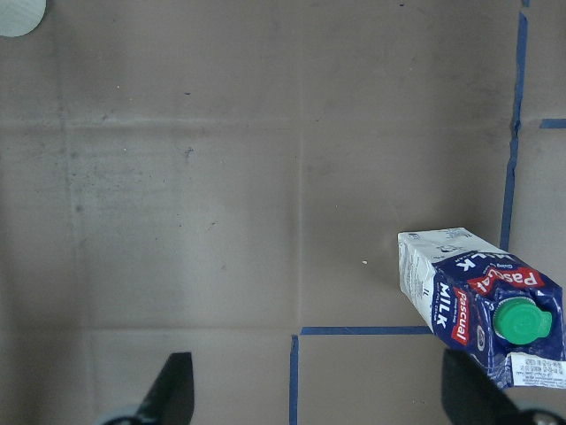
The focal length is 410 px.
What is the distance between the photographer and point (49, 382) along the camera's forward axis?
49.7 centimetres

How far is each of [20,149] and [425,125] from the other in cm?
44.1

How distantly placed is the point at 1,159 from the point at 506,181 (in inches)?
21.96

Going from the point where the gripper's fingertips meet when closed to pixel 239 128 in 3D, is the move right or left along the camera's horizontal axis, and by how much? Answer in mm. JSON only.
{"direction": "left", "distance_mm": 61}

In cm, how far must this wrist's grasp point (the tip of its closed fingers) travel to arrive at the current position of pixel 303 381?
36.9

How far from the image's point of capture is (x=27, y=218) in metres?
0.46

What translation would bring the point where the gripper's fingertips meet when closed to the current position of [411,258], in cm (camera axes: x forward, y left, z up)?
(25.5, -11.7, 1.3)

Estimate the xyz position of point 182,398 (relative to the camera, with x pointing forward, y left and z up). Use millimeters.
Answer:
(133, 33, -60)

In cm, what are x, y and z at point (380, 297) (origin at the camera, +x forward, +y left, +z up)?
(48.0, -11.3, -9.7)

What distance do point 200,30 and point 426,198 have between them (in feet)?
0.99

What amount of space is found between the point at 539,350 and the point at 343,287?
0.716 feet

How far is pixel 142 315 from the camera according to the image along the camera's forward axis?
0.48 m

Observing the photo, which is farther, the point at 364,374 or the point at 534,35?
the point at 364,374

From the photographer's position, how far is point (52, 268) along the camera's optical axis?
0.47 meters

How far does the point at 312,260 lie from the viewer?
0.47m

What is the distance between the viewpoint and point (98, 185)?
454 mm

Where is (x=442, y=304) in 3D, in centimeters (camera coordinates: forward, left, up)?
(34.9, -13.5, -7.7)

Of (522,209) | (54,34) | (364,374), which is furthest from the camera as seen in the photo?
(364,374)

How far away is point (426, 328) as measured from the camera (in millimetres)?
488

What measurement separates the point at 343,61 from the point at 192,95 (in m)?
0.16

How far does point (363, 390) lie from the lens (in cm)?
50.2

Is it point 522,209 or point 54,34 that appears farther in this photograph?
point 522,209

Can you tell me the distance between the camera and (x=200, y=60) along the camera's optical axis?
1.413ft

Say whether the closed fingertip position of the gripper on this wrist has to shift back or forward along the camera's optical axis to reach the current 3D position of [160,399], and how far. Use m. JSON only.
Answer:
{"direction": "back", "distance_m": 0.046}

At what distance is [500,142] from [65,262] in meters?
0.51

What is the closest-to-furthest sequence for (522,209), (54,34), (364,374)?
(54,34) → (522,209) → (364,374)
